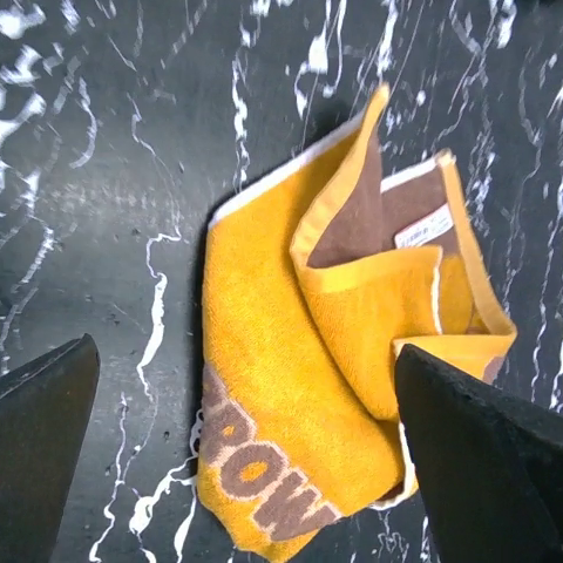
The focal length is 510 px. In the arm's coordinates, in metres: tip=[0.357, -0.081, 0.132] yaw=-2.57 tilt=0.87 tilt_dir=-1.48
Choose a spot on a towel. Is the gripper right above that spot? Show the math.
Towel: at (347, 276)
Spot straight below the gripper: (133, 297)
Error right in the image ≈ 0.108 m
Error up in the image ≈ 0.008 m
Image right, in the arm's axes = (cos(yaw), sin(yaw)) = (cos(-2.57), sin(-2.57)) = (-0.841, -0.541)
Image up, in the arm's axes = (-sin(yaw), cos(yaw)) = (0.541, -0.841)
Move = error right × image right + error up × image up = 0.108 × (-0.841, -0.541) + 0.008 × (0.541, -0.841) = (-0.086, -0.065) m
Target = tip + move = (0.357, -0.081) + (-0.086, -0.065) = (0.271, -0.146) m
Distance to move = √((-0.086)² + (-0.065)²) = 0.108 m
Lined up (within 0.02 m)? 0.108 ≥ 0.02, so no
